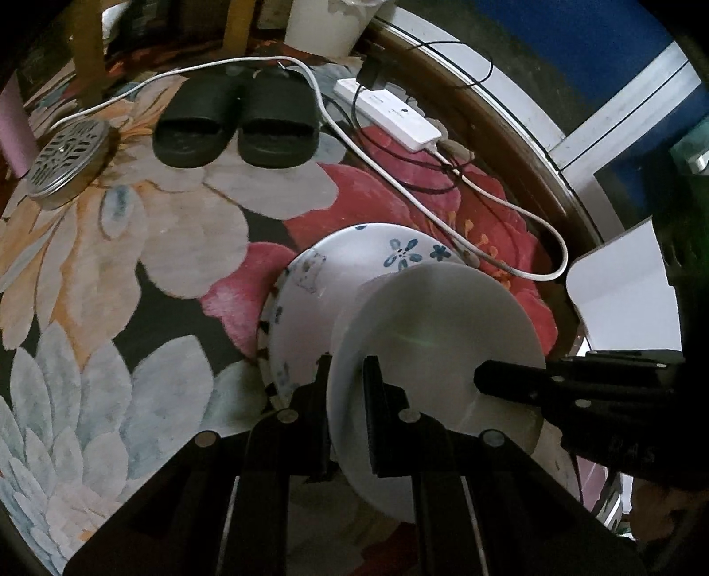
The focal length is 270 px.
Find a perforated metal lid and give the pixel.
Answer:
[66, 154]

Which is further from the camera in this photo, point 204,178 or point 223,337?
point 204,178

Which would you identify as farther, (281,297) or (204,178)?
(204,178)

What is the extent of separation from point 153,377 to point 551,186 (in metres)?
0.623

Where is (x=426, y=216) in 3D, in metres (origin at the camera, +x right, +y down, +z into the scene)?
(0.093, -0.099, 0.325)

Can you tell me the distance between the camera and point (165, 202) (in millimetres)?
215

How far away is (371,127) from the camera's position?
35.9cm

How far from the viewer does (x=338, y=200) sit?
0.934ft

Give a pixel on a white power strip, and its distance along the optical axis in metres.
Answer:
[390, 112], 0.349 metres

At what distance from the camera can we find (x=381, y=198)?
307mm

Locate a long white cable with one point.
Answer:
[399, 182]

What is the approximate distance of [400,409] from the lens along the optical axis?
0.281 feet

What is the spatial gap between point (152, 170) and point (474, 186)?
1.448 feet

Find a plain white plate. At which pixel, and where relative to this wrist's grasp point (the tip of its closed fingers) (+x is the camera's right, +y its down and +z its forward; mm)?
(443,327), offset (49, -18, 9)

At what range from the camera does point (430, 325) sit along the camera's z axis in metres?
0.139

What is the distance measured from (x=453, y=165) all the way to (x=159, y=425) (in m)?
0.500

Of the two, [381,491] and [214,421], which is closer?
[381,491]

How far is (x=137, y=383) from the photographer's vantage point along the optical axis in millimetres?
160

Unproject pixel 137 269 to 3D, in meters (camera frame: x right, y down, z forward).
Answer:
(-0.193, -0.024, 0.187)

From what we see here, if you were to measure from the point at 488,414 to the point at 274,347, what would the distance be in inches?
5.29

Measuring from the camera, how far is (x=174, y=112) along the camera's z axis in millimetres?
206
